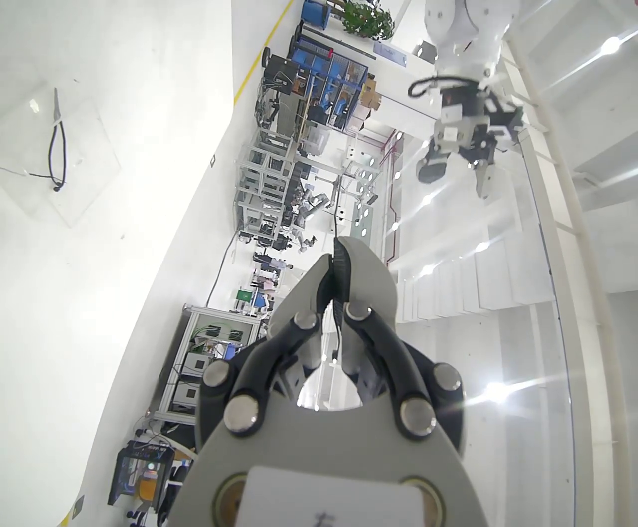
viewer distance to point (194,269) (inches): 116
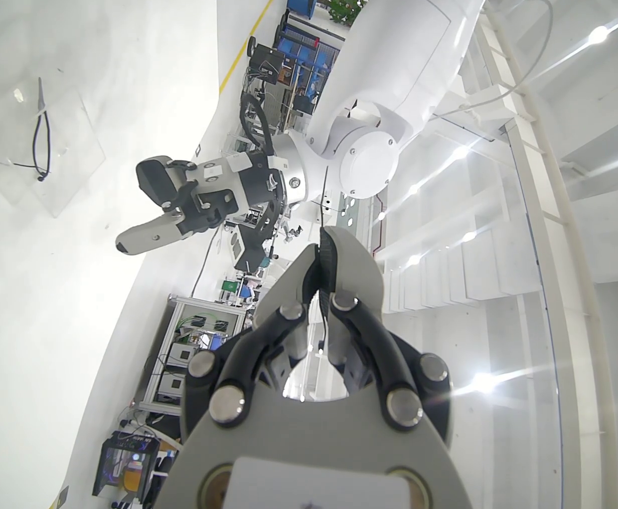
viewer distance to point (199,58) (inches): 20
